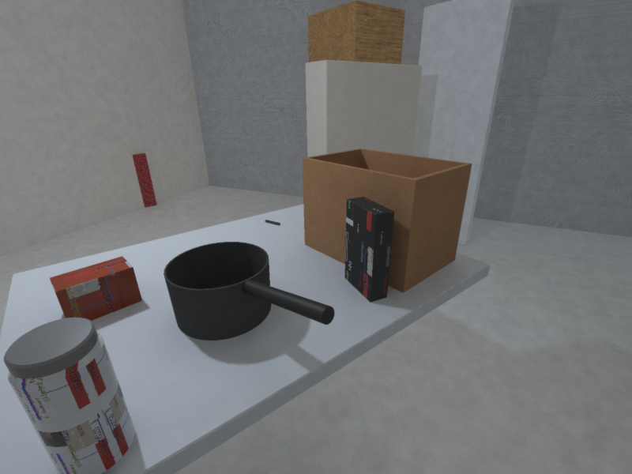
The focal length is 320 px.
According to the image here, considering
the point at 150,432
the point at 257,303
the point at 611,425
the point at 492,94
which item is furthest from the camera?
the point at 492,94

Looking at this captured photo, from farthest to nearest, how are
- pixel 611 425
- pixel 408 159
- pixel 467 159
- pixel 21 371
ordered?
pixel 467 159
pixel 611 425
pixel 408 159
pixel 21 371

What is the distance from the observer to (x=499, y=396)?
1.132 m

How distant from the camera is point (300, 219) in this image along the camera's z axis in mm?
1002

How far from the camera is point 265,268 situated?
1.740ft

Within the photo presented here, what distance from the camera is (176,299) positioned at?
0.494 metres

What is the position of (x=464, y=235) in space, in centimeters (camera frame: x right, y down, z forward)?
(102.9, -0.8, 223.1)

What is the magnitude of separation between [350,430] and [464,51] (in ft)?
6.871

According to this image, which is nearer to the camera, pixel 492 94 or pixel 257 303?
pixel 257 303

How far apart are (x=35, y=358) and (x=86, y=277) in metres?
0.321

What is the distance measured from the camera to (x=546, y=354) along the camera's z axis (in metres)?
1.312

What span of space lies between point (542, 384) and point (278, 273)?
112.4 centimetres

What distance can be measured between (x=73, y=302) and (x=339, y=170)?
526 millimetres

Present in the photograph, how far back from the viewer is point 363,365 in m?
1.273

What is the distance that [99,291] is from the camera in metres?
0.554

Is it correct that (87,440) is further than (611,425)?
No

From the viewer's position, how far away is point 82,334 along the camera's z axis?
0.974 feet

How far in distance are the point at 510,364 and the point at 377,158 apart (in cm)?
103.0

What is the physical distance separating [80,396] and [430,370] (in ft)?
3.982

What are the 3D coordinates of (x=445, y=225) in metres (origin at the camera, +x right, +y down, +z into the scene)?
(0.265, -0.023, 0.658)

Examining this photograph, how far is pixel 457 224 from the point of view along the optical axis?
0.692m

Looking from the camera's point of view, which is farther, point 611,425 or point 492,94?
point 492,94

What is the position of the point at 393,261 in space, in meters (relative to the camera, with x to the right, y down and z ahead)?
(0.148, 0.046, 0.620)
